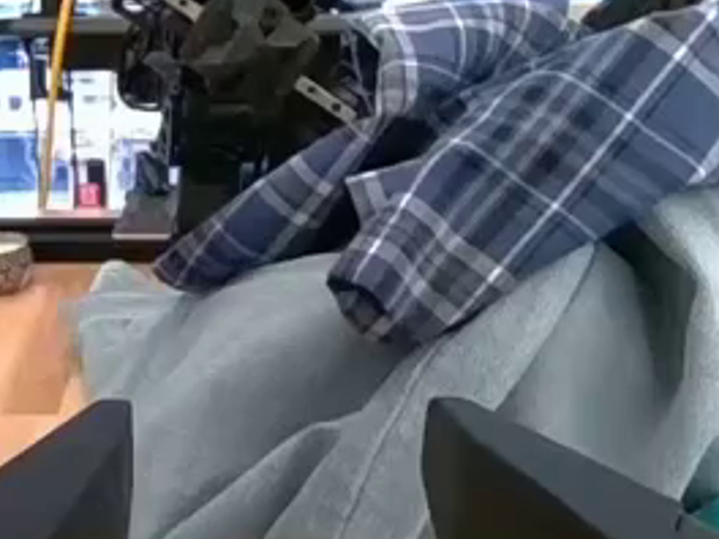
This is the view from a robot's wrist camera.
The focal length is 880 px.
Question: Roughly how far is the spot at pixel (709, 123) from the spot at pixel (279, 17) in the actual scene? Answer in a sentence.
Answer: I'd say 34.3 centimetres.

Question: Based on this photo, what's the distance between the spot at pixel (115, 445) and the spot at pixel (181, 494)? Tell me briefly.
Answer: roughly 28.3 centimetres

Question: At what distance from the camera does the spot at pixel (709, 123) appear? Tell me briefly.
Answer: Close to 34.7 centimetres.

